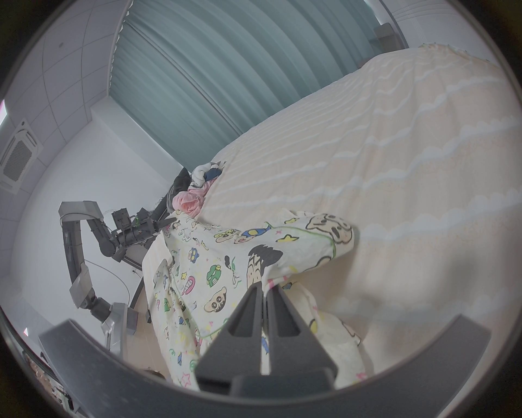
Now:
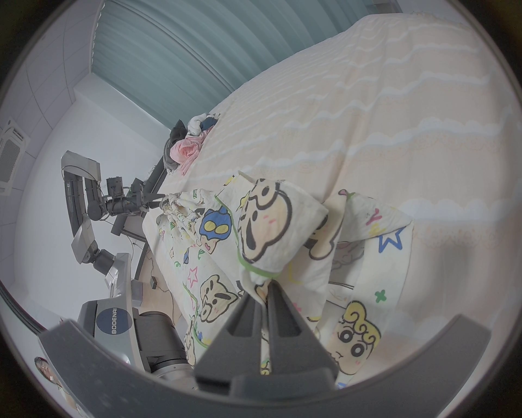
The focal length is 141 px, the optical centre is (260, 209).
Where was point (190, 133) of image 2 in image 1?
[193, 184]
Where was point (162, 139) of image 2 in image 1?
[171, 172]
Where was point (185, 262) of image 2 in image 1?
[179, 364]
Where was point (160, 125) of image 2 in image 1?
[171, 158]
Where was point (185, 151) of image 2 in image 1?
[186, 206]
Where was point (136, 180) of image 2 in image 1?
[142, 209]
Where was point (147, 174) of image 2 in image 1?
[154, 205]
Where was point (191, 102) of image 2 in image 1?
[200, 140]
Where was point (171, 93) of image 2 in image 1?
[182, 130]
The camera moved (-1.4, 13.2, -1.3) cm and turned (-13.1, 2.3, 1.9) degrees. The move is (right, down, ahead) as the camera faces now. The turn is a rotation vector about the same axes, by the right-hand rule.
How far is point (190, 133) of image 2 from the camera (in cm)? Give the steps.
Same point in image 1: (193, 184)
Lens distortion: too large to triangulate
Depth: about 66.0 cm
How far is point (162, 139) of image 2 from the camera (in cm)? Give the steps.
Same point in image 1: (171, 172)
Lens distortion: too large to triangulate
Depth: about 208.0 cm
